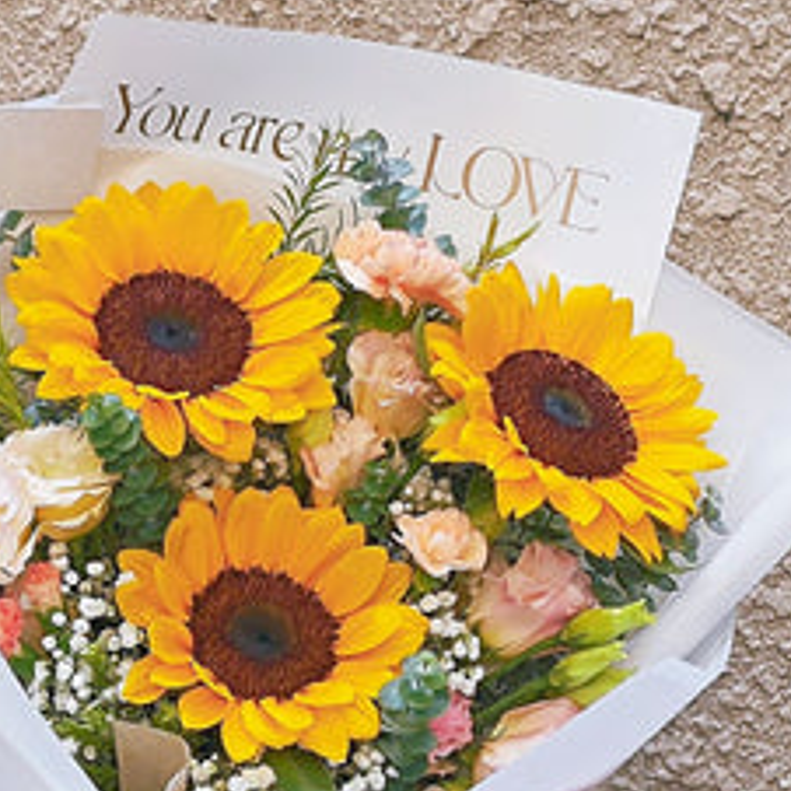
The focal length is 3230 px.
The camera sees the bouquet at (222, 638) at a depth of 4 ft.
